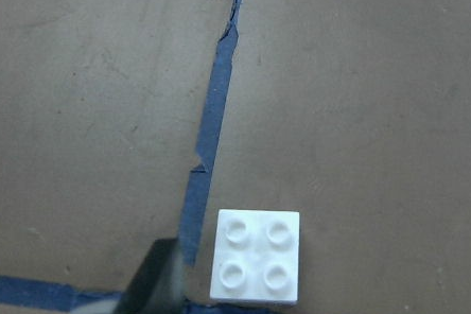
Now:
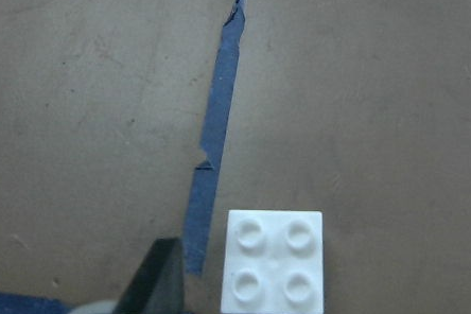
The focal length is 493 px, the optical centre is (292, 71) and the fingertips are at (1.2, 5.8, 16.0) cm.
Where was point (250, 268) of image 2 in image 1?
[235, 260]
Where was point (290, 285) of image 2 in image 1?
[269, 275]
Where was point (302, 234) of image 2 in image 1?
[282, 232]
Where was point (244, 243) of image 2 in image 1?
[231, 238]
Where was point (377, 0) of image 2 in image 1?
[358, 19]
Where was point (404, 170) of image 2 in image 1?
[375, 175]
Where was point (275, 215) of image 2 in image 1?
[258, 215]
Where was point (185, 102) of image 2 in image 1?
[182, 111]
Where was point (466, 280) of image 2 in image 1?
[423, 272]
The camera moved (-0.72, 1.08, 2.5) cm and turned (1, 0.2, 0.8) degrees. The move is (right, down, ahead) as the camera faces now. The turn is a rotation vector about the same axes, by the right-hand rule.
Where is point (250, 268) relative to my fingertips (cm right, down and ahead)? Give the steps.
Match in image 1: (235, 260)
Lens distortion: small
Corrected for the turn = (235, 260) rotated by (-1, -0.2, -0.8) degrees = (236, 271)
Shift in x = 236 - 250 = -14 px
Pixels from centre = 236 - 292 = -56 px
Depth = (focal length * move right - pixels from centre * move ahead) / shift = (493 * (-0.72) - (-56) * 2.5) / (-14) = (-354.96 - (-140)) / (-14) = -214.96 / (-14) = 15.4 cm
Right of the camera = (x - centre x) * depth / focal length = (250 - 292) * 15.4 / 493 = -1.3 cm
Down from the camera = (y - centre y) * depth / focal length = (268 - 71) * 15.4 / 493 = 6.2 cm
From the fingertips = (right, down, depth) - fingertips = (-1.3, 6.2, 15.4) - (1.2, 5.8, 16.0) = (-2.5, 0.4, -0.6) cm
Would the fingertips close on that exact spot? maybe
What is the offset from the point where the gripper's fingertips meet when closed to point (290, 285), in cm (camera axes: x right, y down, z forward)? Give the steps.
Match in image 1: (269, 275)
Lens distortion: small
Corrected for the turn = (269, 275) rotated by (-1, -0.2, -0.8) degrees = (270, 286)
Shift in x = 270 - 290 = -20 px
Pixels from centre = 270 - 292 = -22 px
Depth = (focal length * move right - pixels from centre * move ahead) / shift = (493 * (-0.72) - (-22) * 2.5) / (-20) = (-354.96 - (-55)) / (-20) = -299.96 / (-20) = 15.0 cm
Right of the camera = (x - centre x) * depth / focal length = (290 - 292) * 15.0 / 493 = -0.1 cm
Down from the camera = (y - centre y) * depth / focal length = (285 - 71) * 15.0 / 493 = 6.5 cm
From the fingertips = (right, down, depth) - fingertips = (-0.1, 6.5, 15.0) - (1.2, 5.8, 16.0) = (-1.3, 0.7, -1.0) cm
Would the fingertips close on that exact spot? yes
